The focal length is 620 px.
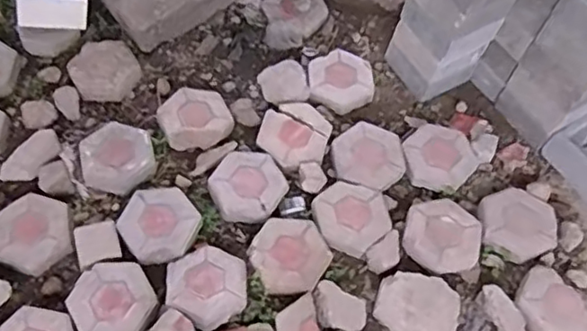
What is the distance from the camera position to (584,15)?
1.491 metres

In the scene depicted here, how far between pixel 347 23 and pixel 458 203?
0.686 metres

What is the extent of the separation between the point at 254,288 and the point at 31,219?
0.593 m

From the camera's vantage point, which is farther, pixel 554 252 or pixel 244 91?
pixel 244 91

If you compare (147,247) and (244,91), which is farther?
(244,91)

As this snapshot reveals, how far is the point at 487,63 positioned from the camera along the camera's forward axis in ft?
6.019

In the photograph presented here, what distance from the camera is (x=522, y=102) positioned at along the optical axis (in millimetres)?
1798

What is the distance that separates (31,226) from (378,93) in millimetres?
1051

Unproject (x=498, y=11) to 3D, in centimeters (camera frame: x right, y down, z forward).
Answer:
(53.5, -40.4, 165.2)

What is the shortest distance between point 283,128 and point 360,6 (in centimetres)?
52.6

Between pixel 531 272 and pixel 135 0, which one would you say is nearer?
pixel 531 272

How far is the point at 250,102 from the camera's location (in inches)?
72.08

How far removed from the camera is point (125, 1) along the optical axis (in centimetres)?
180.7

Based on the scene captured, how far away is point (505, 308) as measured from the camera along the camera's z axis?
1.568 metres

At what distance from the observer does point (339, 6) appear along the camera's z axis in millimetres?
2022

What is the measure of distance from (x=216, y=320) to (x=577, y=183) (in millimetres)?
1061

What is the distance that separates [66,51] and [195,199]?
2.041ft

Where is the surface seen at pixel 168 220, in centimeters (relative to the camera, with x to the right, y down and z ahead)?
(-32.0, 14.2, 156.0)

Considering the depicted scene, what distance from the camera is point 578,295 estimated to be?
5.140 ft

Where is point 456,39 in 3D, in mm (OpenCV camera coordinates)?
(428, -333, 1658)

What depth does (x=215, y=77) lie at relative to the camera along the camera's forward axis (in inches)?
73.27
